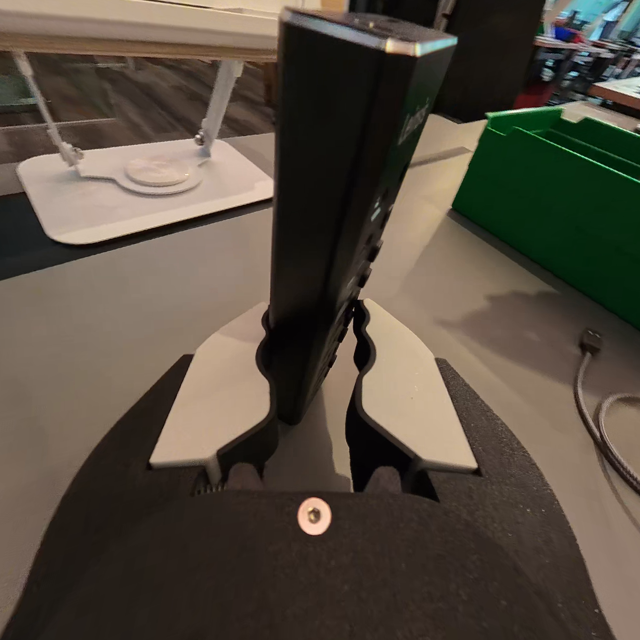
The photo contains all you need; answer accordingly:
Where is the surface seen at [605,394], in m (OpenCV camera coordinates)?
(0.228, 0.059, 0.222)

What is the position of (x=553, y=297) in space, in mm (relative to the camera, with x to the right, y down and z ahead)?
(243, -23, 290)

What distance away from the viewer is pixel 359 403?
0.076 meters

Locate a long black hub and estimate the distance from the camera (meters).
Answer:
(348, 179), 0.056 meters

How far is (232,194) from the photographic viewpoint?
30.4 centimetres

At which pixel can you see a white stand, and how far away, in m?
(138, 193), 0.277 m

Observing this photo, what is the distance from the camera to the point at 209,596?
40mm

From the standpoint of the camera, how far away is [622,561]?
0.151m

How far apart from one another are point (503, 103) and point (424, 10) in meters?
1.839

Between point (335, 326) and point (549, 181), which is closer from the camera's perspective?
point (335, 326)

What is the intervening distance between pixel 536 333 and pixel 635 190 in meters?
0.140

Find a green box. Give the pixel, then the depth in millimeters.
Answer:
[554, 204], 285 millimeters

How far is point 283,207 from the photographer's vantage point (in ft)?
0.221

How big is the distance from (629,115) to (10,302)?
6.868 feet

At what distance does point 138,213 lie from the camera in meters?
0.260

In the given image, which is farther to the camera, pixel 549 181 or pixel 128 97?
pixel 128 97

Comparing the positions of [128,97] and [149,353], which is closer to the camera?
[149,353]

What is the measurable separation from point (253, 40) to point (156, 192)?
0.159 m

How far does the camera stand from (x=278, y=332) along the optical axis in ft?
0.345

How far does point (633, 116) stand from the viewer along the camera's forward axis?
1239 millimetres
